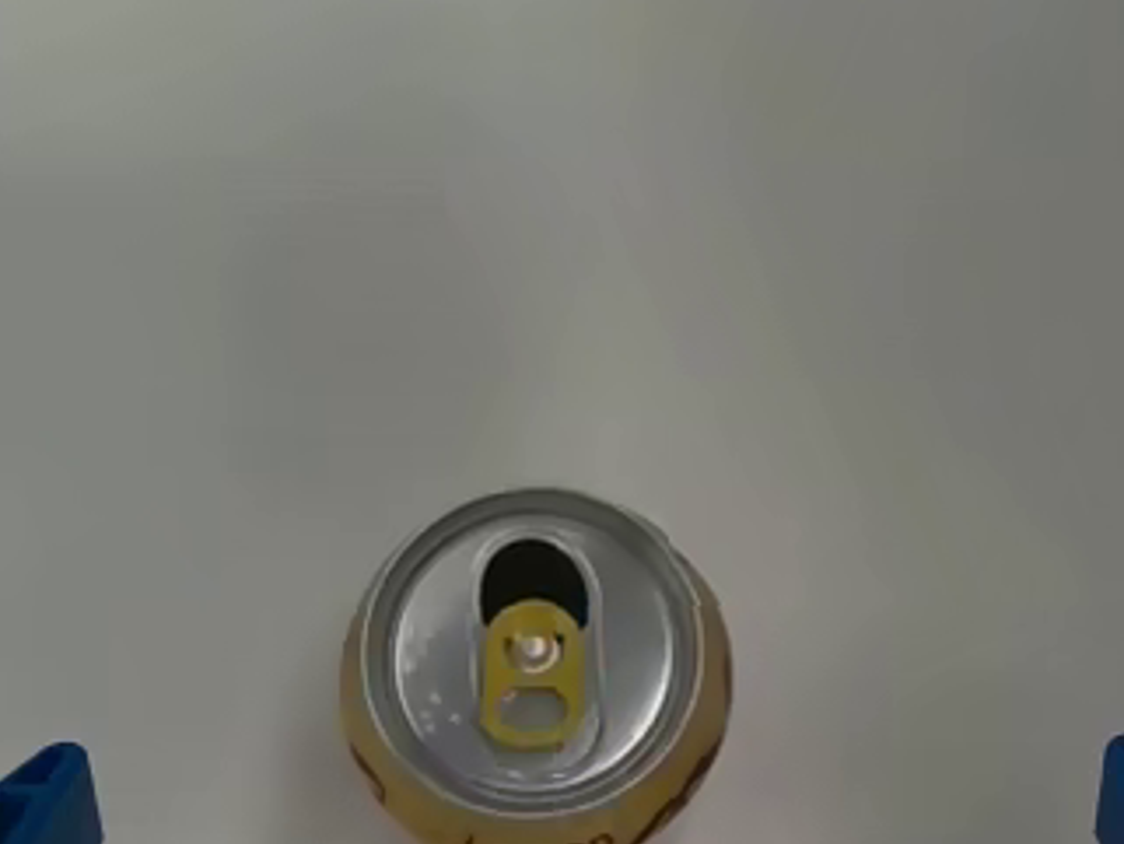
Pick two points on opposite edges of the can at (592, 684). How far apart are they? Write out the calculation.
Real span ≈ 6.3 cm
Endpoints: (341, 684), (730, 684)
Span in the image = 730 − 341 = 389 px
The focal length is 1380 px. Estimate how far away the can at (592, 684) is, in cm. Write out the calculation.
Depth = focal length × real span ÷ span in the image = 1380 × 6.3 ÷ 389 = 22.3 cm
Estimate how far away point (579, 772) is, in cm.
21.2
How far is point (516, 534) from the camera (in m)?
0.228
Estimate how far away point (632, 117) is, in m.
0.425
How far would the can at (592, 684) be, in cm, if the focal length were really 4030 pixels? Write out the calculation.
Depth = focal length × real span ÷ span in the image = 4030 × 6.3 ÷ 389 = 65.3 cm
